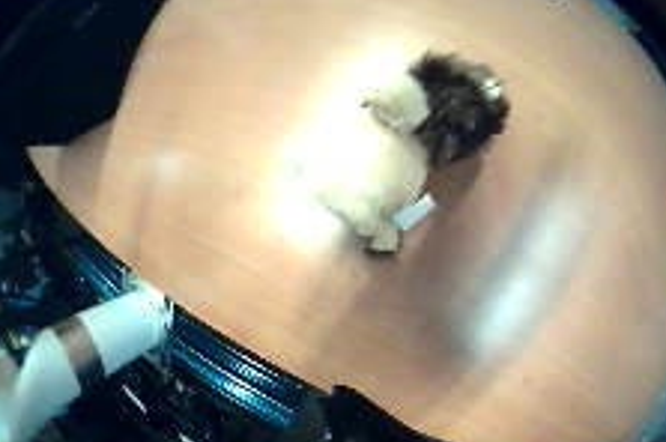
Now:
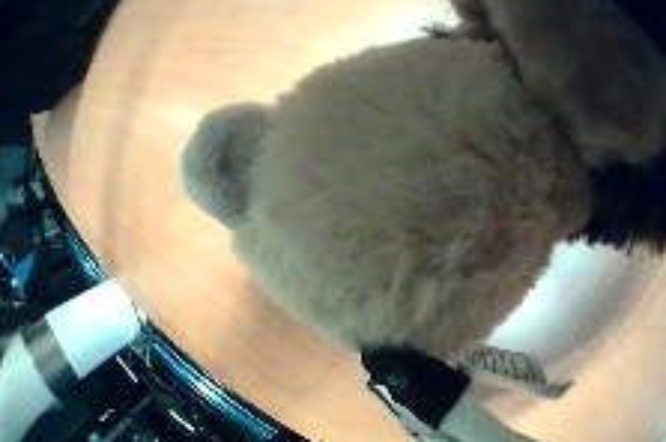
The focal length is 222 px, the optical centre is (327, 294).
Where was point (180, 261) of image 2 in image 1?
[225, 244]
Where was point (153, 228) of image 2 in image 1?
[202, 223]
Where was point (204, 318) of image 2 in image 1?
[241, 286]
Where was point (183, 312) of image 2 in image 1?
[222, 287]
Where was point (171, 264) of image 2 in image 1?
[216, 248]
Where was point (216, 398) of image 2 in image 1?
[236, 390]
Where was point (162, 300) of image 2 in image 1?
[203, 282]
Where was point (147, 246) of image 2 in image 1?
[194, 239]
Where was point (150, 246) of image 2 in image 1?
[197, 238]
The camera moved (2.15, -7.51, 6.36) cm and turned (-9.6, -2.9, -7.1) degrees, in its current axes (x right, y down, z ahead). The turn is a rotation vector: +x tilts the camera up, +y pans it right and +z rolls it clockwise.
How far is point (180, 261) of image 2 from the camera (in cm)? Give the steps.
Match in image 1: (225, 244)
Lens distortion: too large to triangulate
Depth by eye ≈ 14.3 cm
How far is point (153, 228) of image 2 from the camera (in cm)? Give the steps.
Match in image 1: (202, 223)
Lens distortion: too large to triangulate
Depth by eye ≈ 13.8 cm
